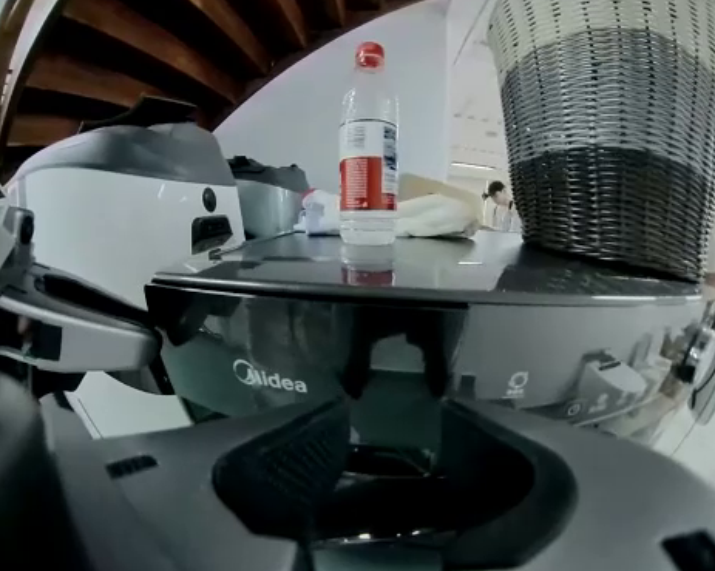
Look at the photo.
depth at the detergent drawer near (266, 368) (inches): 4.9
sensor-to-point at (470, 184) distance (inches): 173.9
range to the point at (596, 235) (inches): 7.1
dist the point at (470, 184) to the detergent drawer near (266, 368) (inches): 214.0
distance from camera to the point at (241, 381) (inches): 5.2
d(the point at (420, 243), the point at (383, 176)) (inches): 3.0
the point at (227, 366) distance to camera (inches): 5.2
